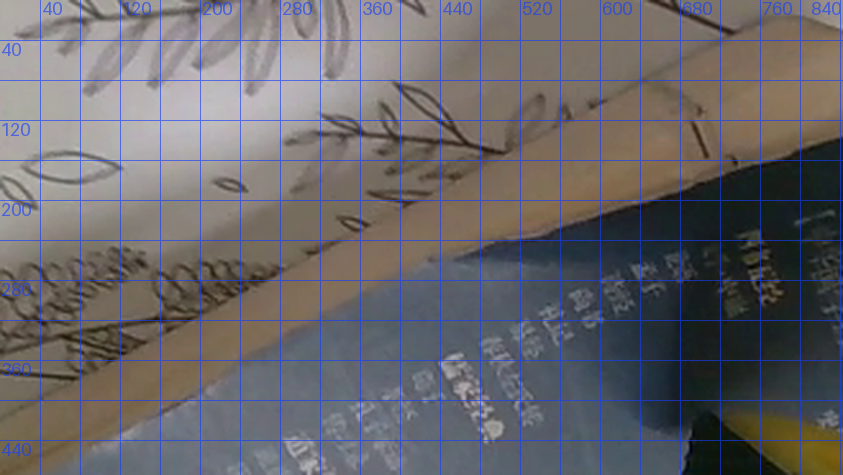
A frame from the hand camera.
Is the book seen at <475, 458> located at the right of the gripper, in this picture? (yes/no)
yes
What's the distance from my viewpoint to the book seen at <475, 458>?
9.9 centimetres
